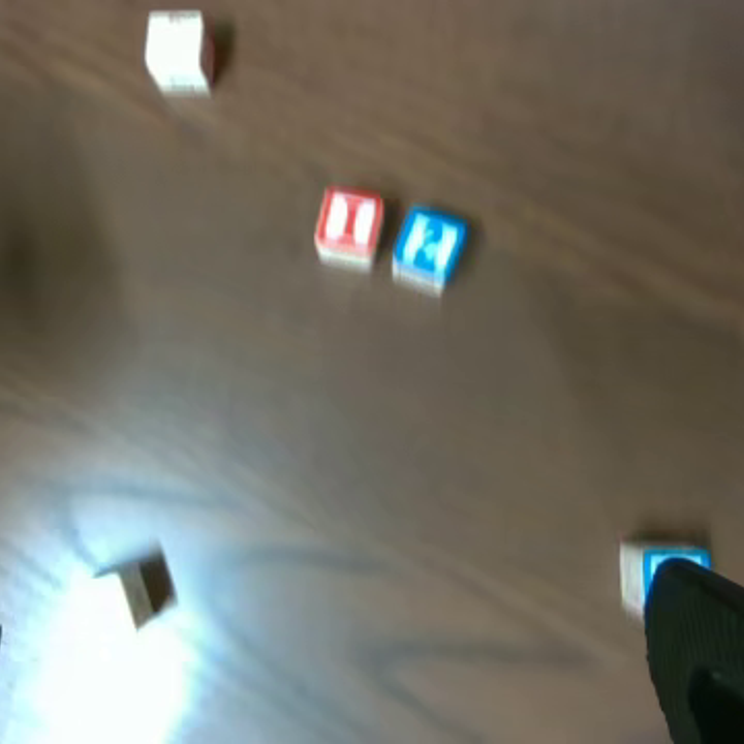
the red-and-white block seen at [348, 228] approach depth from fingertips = 270 millimeters
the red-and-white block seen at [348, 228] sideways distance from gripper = Right by 19 millimeters
